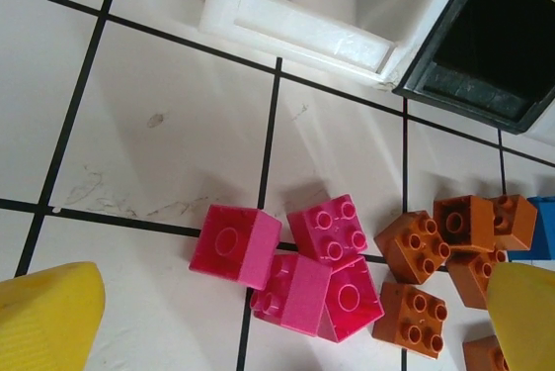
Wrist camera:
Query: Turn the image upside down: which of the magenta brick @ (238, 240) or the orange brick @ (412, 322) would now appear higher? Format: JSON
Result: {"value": "the orange brick"}
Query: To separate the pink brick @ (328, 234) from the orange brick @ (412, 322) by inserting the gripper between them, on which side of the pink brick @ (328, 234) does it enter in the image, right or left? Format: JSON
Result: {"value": "right"}
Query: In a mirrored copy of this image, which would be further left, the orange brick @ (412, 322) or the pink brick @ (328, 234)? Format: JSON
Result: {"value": "the orange brick"}
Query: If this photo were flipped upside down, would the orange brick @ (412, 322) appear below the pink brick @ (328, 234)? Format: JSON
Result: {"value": "no"}
